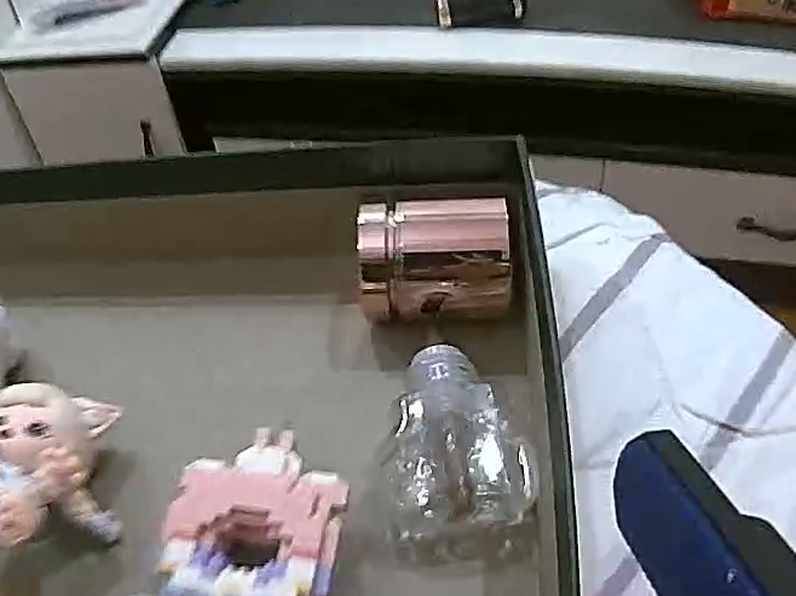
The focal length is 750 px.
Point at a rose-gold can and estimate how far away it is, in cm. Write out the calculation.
Pixel: (434, 256)
Edges: (358, 262), (512, 253)
Apparent span = √((512 − 358)² + (262 − 253)²) = 154 px
Real span ≈ 5.2 cm
Depth = focal length × real span / apparent span = 750 × 5.2 / 154 = 25.3 cm
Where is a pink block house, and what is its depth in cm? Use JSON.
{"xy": [253, 524], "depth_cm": 20.1}
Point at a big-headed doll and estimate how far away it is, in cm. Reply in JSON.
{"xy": [41, 445], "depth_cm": 21.5}
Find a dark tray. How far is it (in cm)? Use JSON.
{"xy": [558, 487], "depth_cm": 17.3}
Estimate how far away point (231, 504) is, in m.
0.204
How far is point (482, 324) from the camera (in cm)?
26.5
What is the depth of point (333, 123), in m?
1.079
